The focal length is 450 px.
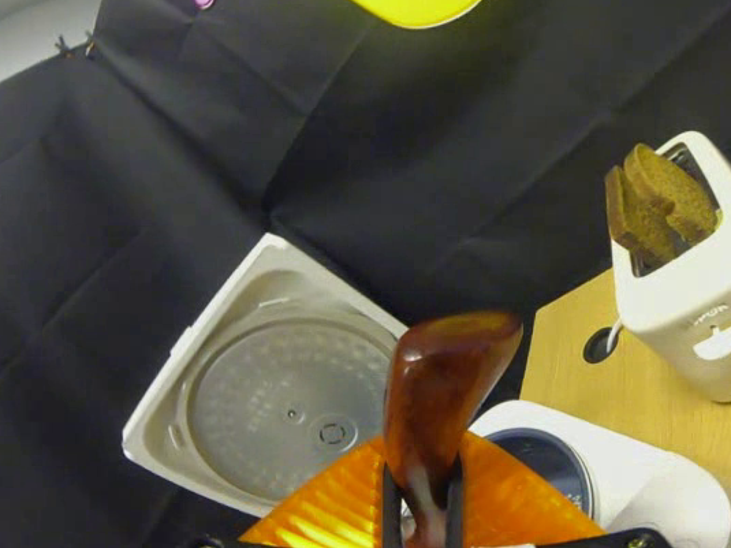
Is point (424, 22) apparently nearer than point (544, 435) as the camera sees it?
No

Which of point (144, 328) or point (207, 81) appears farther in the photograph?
point (207, 81)

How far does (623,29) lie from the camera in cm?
46.6

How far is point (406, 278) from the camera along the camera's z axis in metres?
0.946

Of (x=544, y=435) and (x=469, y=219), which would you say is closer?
(x=544, y=435)

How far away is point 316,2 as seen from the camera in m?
0.641

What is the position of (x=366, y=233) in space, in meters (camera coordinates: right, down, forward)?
(0.002, -0.096, 0.916)

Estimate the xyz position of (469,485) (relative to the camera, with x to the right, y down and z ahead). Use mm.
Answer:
(26, 65, 103)

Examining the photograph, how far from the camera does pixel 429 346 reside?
0.305ft

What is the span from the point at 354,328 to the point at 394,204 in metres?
0.540

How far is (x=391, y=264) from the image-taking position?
93.9 centimetres

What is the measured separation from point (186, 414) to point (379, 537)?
265 mm

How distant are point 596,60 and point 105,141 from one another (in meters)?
1.074

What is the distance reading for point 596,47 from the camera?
0.505 metres

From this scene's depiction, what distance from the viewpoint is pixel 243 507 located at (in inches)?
12.13

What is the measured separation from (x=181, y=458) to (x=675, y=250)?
0.429m

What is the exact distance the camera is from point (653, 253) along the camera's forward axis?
292 mm
